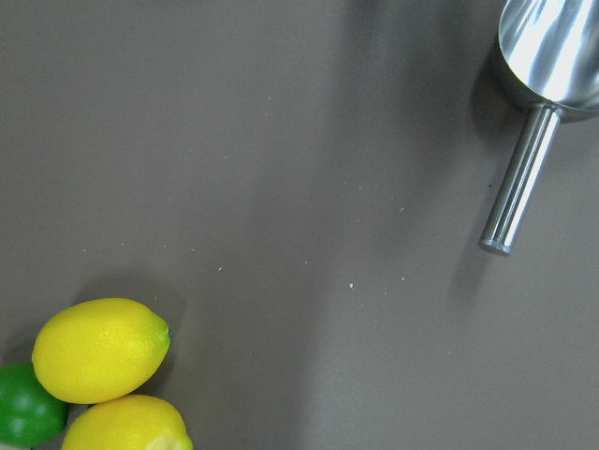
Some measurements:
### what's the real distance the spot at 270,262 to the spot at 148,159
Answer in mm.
123 mm.

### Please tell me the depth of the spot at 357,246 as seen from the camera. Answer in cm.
32 cm.

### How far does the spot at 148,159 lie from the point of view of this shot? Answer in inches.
13 in.

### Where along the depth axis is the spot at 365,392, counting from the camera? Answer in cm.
31 cm.

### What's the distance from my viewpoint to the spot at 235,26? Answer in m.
0.33 m.

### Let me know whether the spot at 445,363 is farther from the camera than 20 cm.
Yes.

